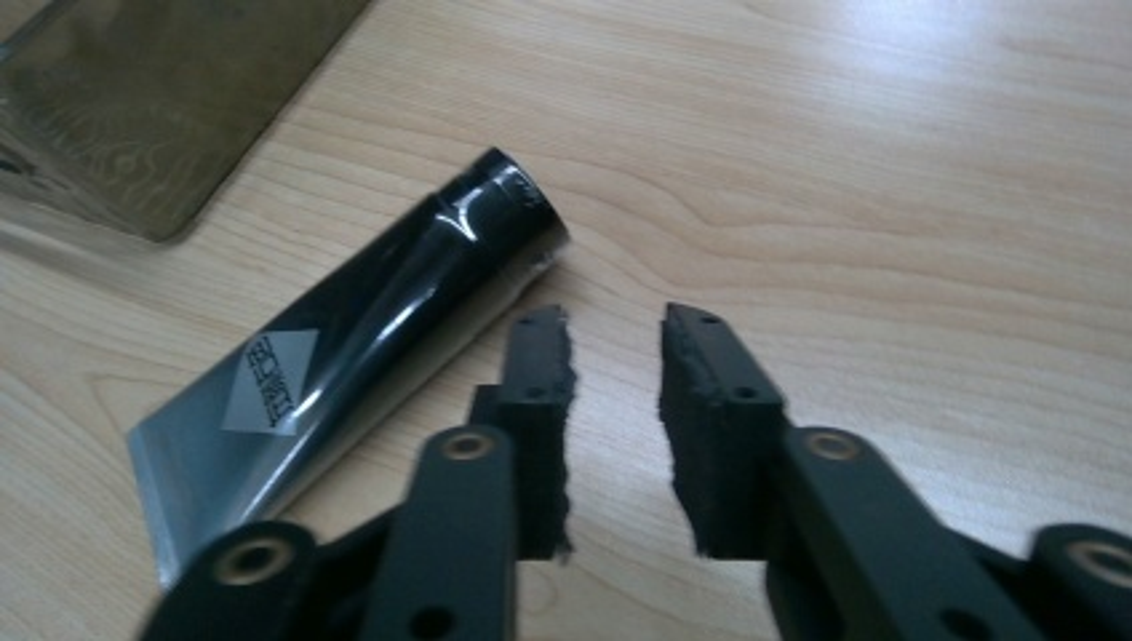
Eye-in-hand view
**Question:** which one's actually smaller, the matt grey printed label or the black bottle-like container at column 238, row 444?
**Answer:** the matt grey printed label

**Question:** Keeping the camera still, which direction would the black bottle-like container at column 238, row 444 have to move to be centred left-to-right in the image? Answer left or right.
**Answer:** right

